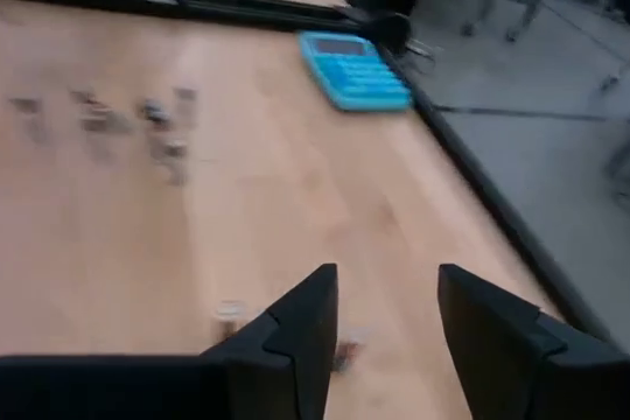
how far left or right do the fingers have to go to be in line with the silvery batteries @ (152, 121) left by 17.2cm
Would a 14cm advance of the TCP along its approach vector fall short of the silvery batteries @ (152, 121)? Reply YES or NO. YES
